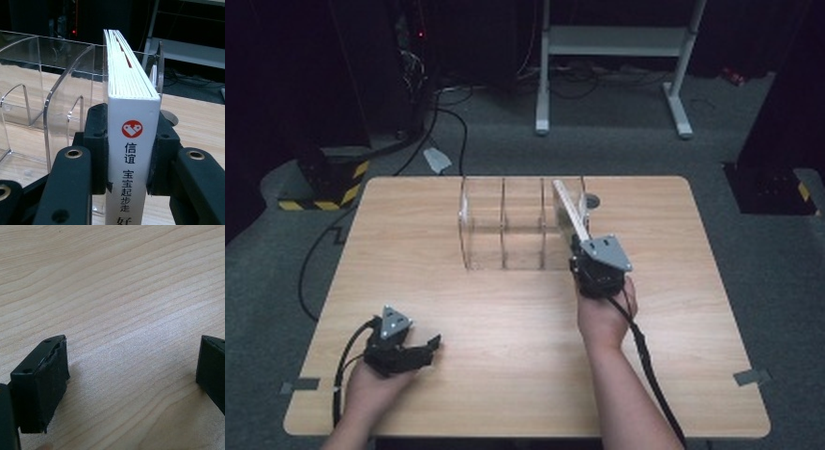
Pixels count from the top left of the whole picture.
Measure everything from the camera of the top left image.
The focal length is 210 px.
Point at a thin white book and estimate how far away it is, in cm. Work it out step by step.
Location: (132, 119)
Opposite edges: (107, 130), (156, 130)
Size in the image = 156 − 107 = 49 px
Real size ≈ 1.7 cm
Depth = focal length × real size ÷ size in the image = 210 × 1.7 ÷ 49 = 7.3 cm
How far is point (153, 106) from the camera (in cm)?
6.8
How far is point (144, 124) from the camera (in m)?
0.071
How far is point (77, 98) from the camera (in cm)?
23.6
